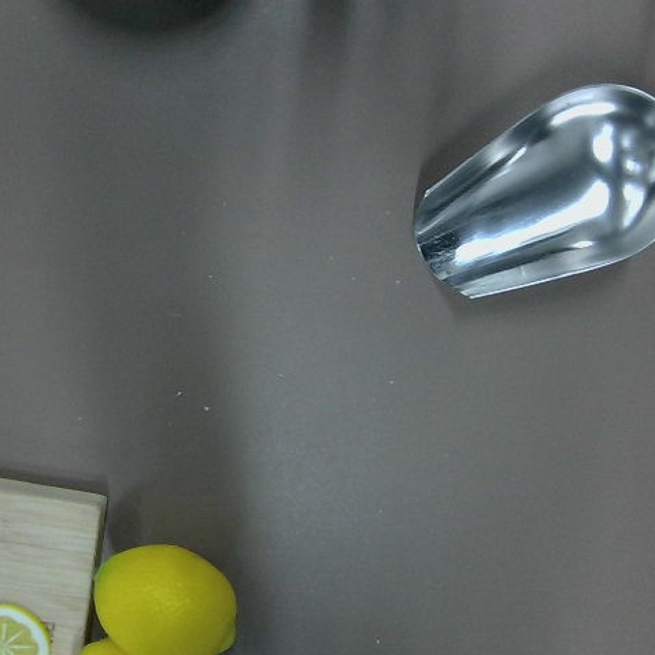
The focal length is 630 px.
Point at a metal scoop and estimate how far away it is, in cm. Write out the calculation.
Pixel: (578, 188)
Edges: (546, 105), (641, 248)
Span in the image = sqrt((641 - 546)**2 + (248 - 105)**2) = 172 px
Physical span ~ 9.6 cm
Distance from the camera = focal length * physical span / span in the image = 630 * 9.6 / 172 = 35.2 cm
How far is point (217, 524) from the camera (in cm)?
41.1
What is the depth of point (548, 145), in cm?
35.8
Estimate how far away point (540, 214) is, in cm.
36.7
